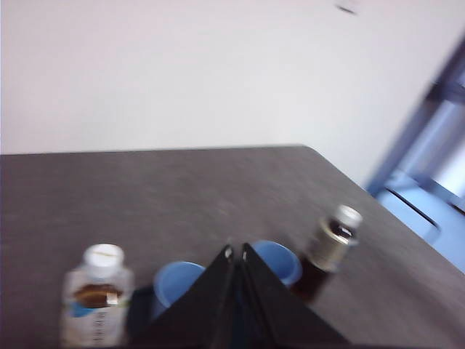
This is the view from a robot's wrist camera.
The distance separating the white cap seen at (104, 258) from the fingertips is 243 mm.
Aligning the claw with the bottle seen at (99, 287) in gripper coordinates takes 138 mm left and 148 mm down.
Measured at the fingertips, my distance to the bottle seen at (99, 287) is 260 mm.
